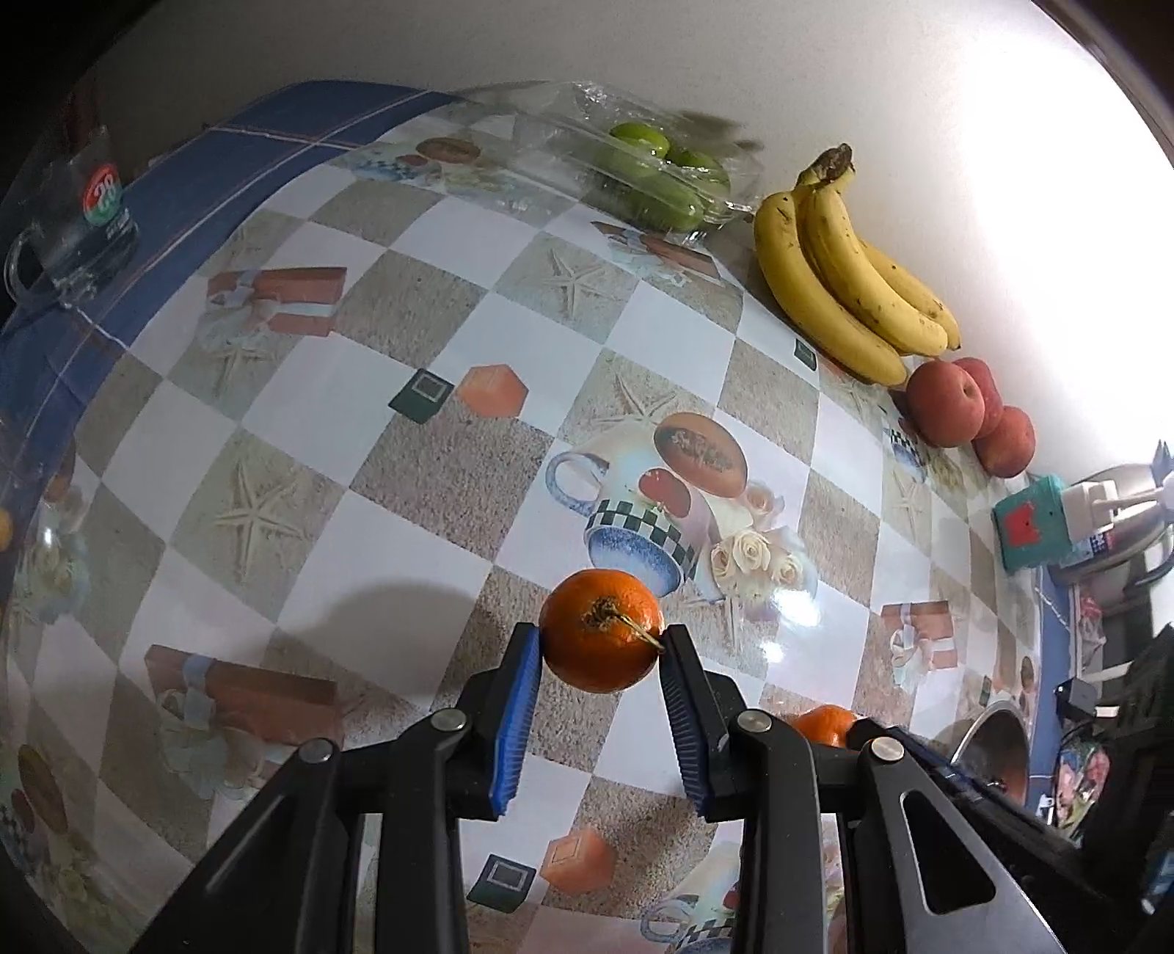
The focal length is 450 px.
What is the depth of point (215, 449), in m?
0.142
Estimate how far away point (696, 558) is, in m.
0.197
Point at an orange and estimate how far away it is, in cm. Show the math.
Pixel: (601, 621)
Opposite edges: (588, 690), (612, 569)
Size in the image = sqrt((612 - 588)^2 + (690 - 569)^2) = 123 px
True size: about 3.5 cm
Distance from the camera = focal length * true size / size in the image = 450 * 3.5 / 123 = 12.8 cm
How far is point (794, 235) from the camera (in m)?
0.247
